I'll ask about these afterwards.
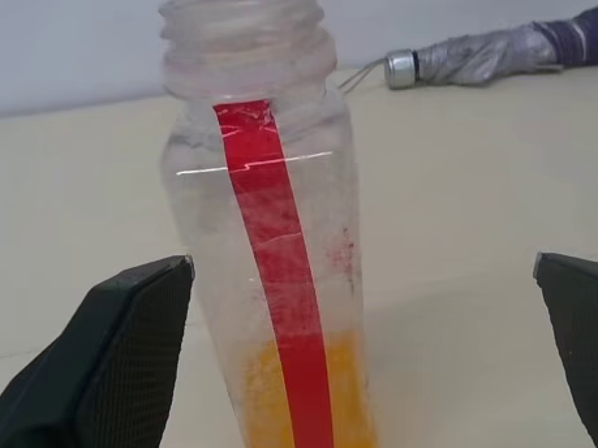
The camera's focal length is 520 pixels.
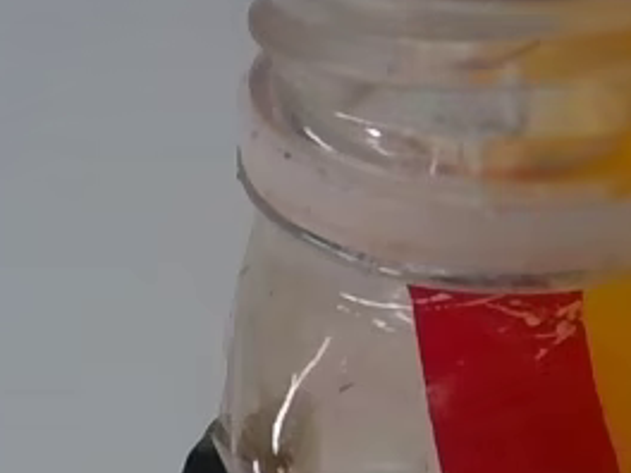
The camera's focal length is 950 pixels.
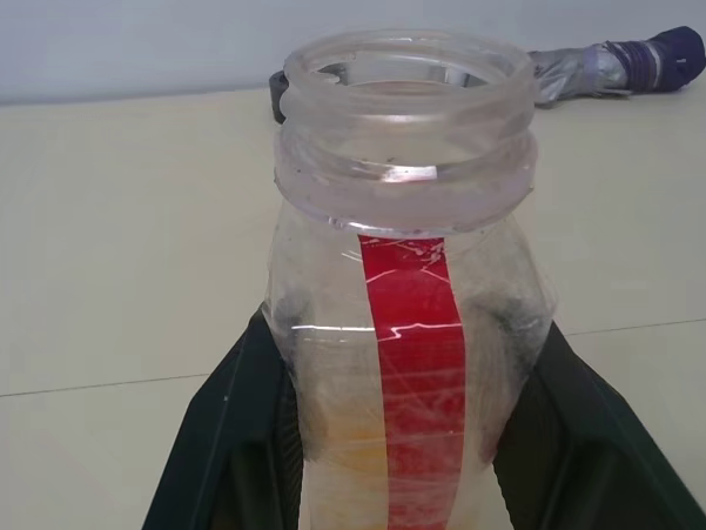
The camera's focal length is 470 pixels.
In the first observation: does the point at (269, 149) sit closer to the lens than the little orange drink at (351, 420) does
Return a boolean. true
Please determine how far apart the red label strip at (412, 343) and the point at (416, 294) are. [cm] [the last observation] Close to 0.8 cm.
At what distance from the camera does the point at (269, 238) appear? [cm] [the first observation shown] Roughly 12.8 cm.
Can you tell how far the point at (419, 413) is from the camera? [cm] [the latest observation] I'd say 6.4 cm.
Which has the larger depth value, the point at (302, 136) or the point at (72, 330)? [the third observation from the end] I'd go with the point at (302, 136).
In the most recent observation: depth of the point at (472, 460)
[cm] Approximately 6.9 cm.
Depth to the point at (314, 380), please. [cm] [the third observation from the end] 15.2 cm from the camera.
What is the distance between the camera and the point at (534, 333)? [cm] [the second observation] About 6.8 cm from the camera.
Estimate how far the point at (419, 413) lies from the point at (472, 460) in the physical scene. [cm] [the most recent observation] approx 1.4 cm
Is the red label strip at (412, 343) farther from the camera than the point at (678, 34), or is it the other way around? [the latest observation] The point at (678, 34) is the more distant one.
